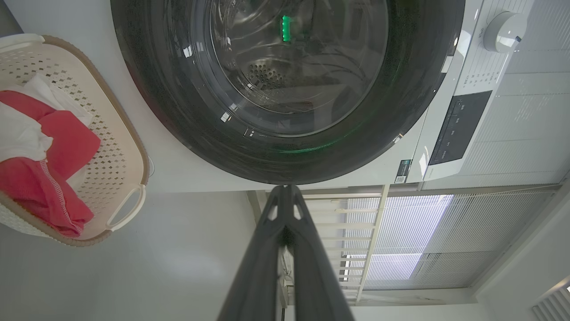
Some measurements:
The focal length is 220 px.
Which sits further from the lens, the spot at pixel (394, 254) or the spot at pixel (74, 274)?
Answer:
The spot at pixel (394, 254).
distance camera the spot at pixel (310, 138)
Answer:
41.2 centimetres.
Compute the norm of the vector from the spot at pixel (74, 274) to the spot at pixel (499, 167).
Answer:
218.8 centimetres.
Can you estimate how far the spot at pixel (394, 254) is from the spot at pixel (282, 32)?
Answer:
231.2 centimetres.
